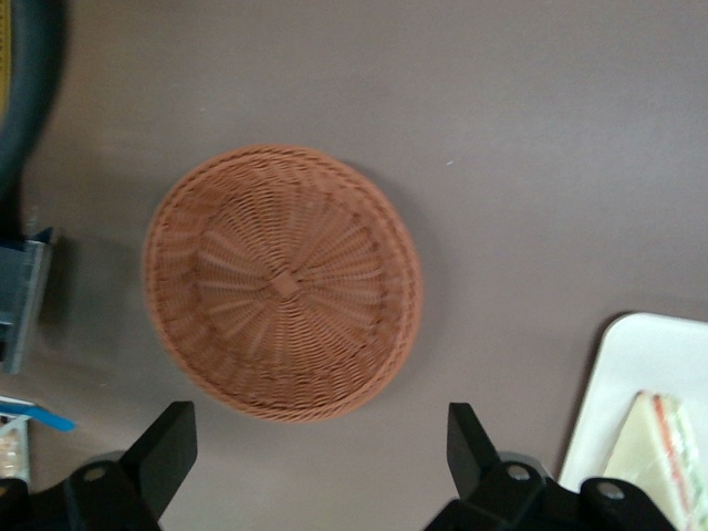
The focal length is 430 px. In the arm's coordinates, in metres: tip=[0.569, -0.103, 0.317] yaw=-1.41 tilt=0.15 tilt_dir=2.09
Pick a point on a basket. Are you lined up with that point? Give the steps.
Basket: at (282, 281)
Where the gripper would land: (383, 261)
Error right in the image ≈ -0.111 m
Error up in the image ≈ -0.026 m
Image right, in the arm's axes = (cos(yaw), sin(yaw)) = (cos(-1.41), sin(-1.41)) = (0.160, -0.987)
Image up, in the arm's axes = (-sin(yaw), cos(yaw)) = (0.987, 0.160)
Move = error right × image right + error up × image up = -0.111 × (0.160, -0.987) + (-0.026) × (0.987, 0.160) = (-0.043, 0.105) m
Target = tip + move = (0.569, -0.103) + (-0.043, 0.105) = (0.526, 0.002) m
Distance to move = √((-0.043)² + 0.105²) = 0.113 m
Lined up (within 0.02 m)? 0.113 ≥ 0.02, so no
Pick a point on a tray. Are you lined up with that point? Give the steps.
Tray: at (632, 365)
Where the gripper would land: (383, 261)
Error right in the image ≈ 0.264 m
Error up in the image ≈ -0.113 m
Image right, in the arm's axes = (cos(yaw), sin(yaw)) = (cos(-1.41), sin(-1.41)) = (0.160, -0.987)
Image up, in the arm's axes = (-sin(yaw), cos(yaw)) = (0.987, 0.160)
Move = error right × image right + error up × image up = 0.264 × (0.160, -0.987) + (-0.113) × (0.987, 0.160) = (-0.069, -0.279) m
Target = tip + move = (0.569, -0.103) + (-0.069, -0.279) = (0.500, -0.382) m
Distance to move = √((-0.069)² + (-0.279)²) = 0.287 m
Lined up (within 0.02 m)? 0.287 ≥ 0.02, so no
